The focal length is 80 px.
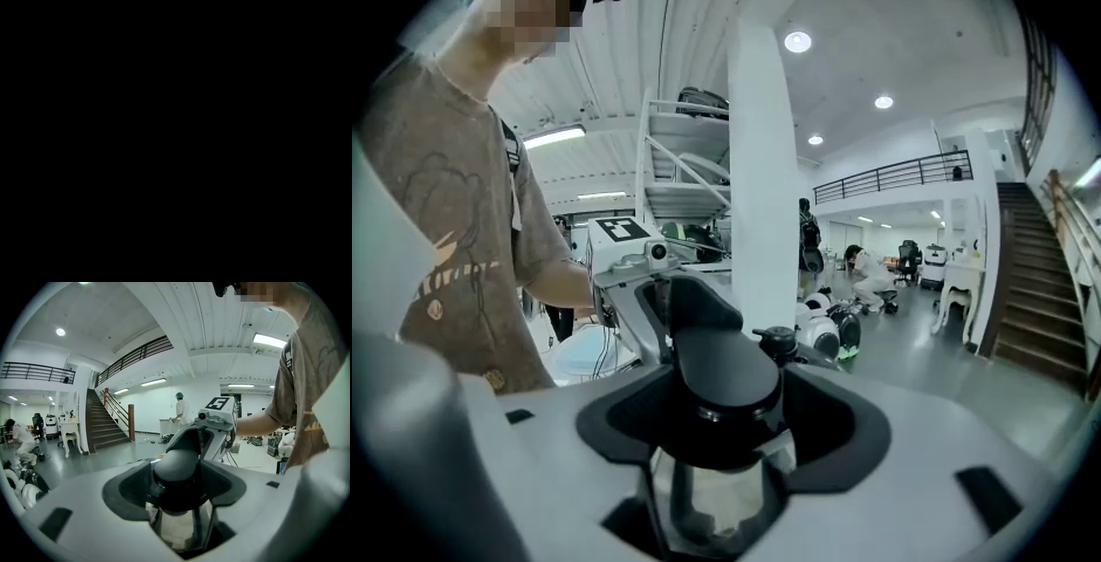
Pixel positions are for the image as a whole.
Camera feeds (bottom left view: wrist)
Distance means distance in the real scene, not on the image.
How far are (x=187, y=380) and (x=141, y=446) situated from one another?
300.1cm

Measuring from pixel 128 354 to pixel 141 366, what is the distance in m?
1.487

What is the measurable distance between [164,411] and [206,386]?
80.95 inches

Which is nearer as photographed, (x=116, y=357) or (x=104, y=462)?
(x=104, y=462)

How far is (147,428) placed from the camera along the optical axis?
399.1cm

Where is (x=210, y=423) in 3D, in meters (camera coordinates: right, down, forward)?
(0.085, 0.005, 0.188)

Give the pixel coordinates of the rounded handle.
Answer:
(176, 466)

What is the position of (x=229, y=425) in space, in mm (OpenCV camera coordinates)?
(121, 10, 163)

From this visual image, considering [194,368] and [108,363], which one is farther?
[108,363]

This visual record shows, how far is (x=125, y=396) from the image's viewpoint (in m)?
4.410

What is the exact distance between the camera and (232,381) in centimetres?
313.4

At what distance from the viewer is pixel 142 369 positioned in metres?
2.389

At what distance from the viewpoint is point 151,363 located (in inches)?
87.69

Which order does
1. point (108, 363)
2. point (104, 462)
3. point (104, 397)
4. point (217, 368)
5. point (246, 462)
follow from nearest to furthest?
point (104, 462), point (246, 462), point (217, 368), point (104, 397), point (108, 363)

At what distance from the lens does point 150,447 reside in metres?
2.153

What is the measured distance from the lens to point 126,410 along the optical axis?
4.417 meters

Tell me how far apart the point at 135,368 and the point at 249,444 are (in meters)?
5.311

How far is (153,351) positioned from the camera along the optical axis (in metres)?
2.288
